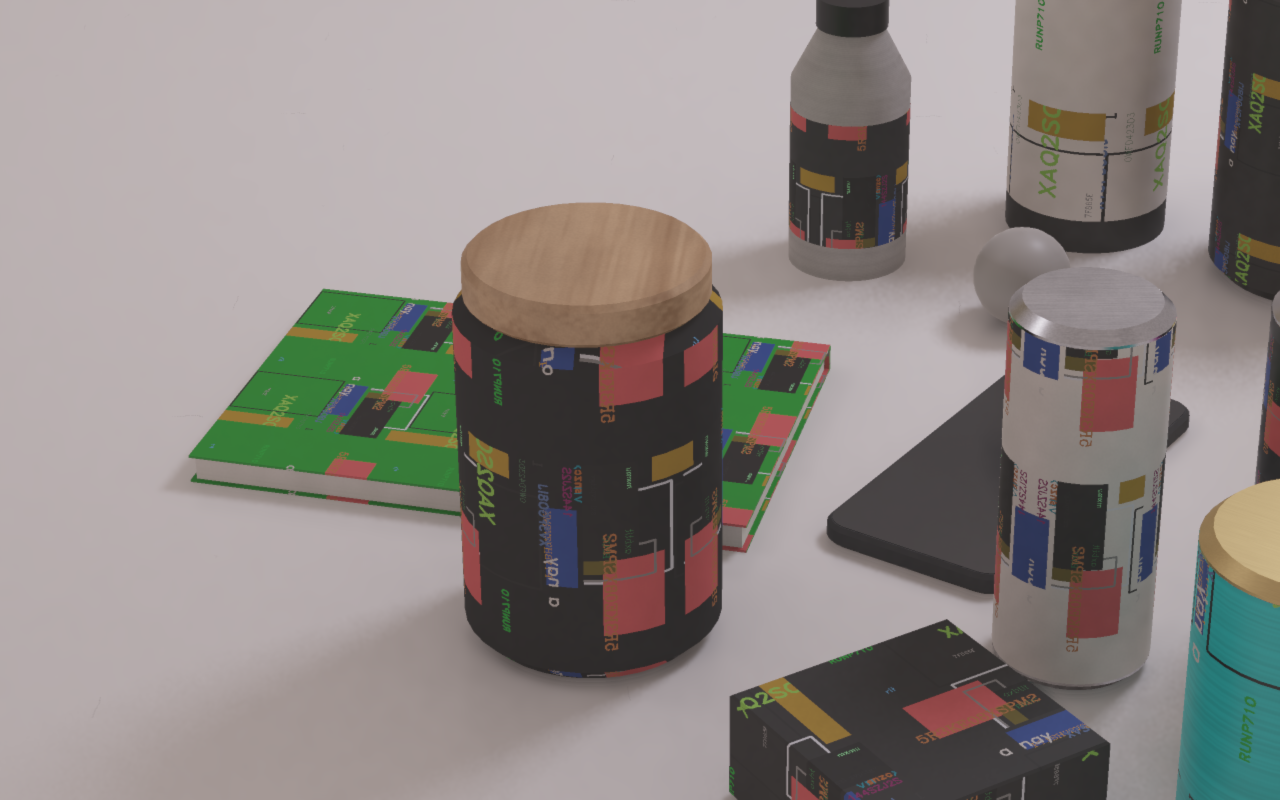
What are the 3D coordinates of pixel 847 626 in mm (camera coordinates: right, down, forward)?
(71, 78, 1055)

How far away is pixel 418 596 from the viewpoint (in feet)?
3.527

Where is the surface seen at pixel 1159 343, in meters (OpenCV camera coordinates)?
(0.163, -0.018, 0.962)

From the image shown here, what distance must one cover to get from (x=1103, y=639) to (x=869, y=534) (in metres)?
0.116

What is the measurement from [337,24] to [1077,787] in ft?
2.493

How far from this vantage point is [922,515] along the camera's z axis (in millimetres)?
1104

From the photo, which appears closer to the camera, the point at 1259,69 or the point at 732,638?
the point at 732,638

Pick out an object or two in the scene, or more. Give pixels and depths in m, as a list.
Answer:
- jar [589, 438]: 0.978 m
- ball [1014, 265]: 1.231 m

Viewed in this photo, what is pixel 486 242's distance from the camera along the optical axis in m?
1.003

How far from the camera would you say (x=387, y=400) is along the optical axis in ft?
3.869

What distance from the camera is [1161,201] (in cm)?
132.1

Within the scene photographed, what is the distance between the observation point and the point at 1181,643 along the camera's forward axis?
1043 mm

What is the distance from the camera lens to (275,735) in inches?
39.39

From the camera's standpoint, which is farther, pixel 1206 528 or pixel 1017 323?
pixel 1017 323

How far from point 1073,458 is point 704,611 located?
14.1 centimetres

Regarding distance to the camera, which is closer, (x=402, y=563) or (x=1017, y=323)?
(x=1017, y=323)

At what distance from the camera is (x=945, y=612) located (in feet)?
3.485

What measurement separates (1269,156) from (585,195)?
30.8cm
